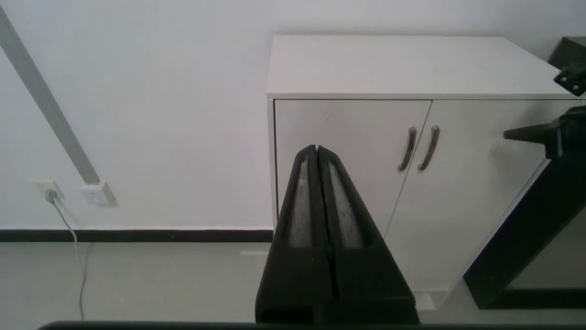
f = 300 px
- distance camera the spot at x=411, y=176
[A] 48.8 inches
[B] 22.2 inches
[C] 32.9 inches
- [B] 22.2 inches
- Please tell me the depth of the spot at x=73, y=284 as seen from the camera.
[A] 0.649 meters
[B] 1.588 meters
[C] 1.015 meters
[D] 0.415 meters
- [C] 1.015 meters
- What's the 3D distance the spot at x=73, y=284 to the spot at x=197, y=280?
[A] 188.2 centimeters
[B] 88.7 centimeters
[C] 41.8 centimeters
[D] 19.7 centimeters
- [C] 41.8 centimeters
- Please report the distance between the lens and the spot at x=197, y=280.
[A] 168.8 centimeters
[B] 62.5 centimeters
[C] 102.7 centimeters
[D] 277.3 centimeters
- [C] 102.7 centimeters
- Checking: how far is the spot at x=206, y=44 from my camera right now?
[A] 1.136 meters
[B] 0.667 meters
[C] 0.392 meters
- [B] 0.667 meters
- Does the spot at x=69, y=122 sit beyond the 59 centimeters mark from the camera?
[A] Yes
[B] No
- [A] Yes
